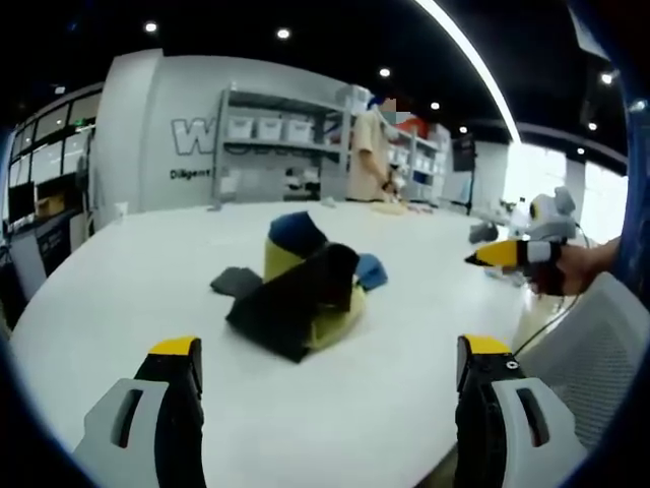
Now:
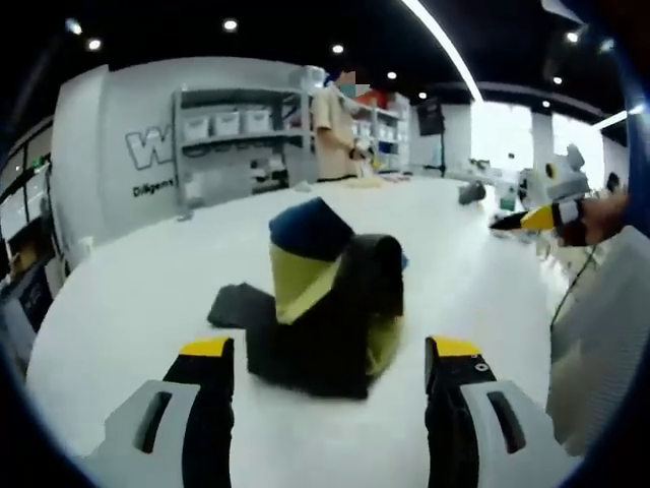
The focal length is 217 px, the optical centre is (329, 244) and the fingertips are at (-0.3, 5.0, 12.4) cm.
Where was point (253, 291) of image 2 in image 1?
[251, 274]
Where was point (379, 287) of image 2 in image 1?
[329, 284]
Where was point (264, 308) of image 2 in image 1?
[253, 286]
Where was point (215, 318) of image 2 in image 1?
[217, 286]
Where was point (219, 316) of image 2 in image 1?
[220, 286]
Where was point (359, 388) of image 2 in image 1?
[297, 352]
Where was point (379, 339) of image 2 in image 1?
[324, 324]
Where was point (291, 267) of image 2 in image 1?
[279, 257]
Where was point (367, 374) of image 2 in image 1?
[303, 345]
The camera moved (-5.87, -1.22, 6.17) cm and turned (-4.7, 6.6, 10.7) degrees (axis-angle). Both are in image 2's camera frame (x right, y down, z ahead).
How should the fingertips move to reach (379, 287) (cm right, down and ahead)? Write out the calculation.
Same point in image 1: (329, 284)
Lens distortion: small
Corrected for the turn = (329, 284) rotated by (4.7, -6.6, -10.7) degrees = (310, 268)
Shift in x = 310 − 379 = -69 px
Pixels from centre = 310 − 329 = -19 px
Depth = (focal length × move right − pixels from centre × move ahead) ÷ shift = (217 × (-5.87) − (-19) × 6.17) ÷ (-69) = (-1273.79 − (-117.23)) ÷ (-69) = -1156.56 ÷ (-69) = 16.8 cm
Right of the camera ≈ 4.0 cm
Down from the camera ≈ 3.4 cm
Offset = (right, down, depth) − fingertips = (4.0, 3.4, 16.8) − (-0.3, 5.0, 12.4) = (4.3, -1.6, 4.4) cm
If I closed now, would that point be between the fingertips? no
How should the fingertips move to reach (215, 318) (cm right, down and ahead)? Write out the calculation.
Same point in image 1: (217, 286)
Lens distortion: noticeable, but triangulation still works here
Corrected for the turn = (217, 286) rotated by (4.7, -6.6, -10.7) degrees = (194, 293)
Shift in y = 293 − 318 = -25 px
Pixels from centre = 293 − 244 = 49 px
Depth = (focal length × move down − pixels from centre × move ahead) ÷ shift = (217 × (-1.22) − 49 × 6.17) ÷ (-25) = (-264.74 − 302.33) ÷ (-25) = -567.07 ÷ (-25) = 22.7 cm
Right of the camera ≈ -13.9 cm
Down from the camera ≈ 9.1 cm
Offset = (right, down, depth) − fingertips = (-13.9, 9.1, 22.7) − (-0.3, 5.0, 12.4) = (-13.6, 4.1, 10.3) cm
If I closed now, would that point be between the fingertips? no
